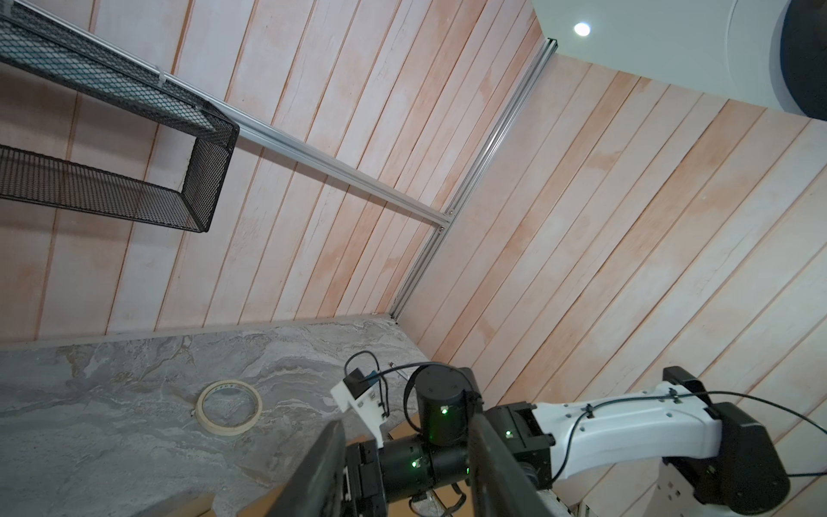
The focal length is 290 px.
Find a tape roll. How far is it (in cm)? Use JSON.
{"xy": [228, 431], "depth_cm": 42.3}
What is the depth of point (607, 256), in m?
0.76
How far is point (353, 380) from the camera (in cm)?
35.1
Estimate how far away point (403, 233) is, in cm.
89.2
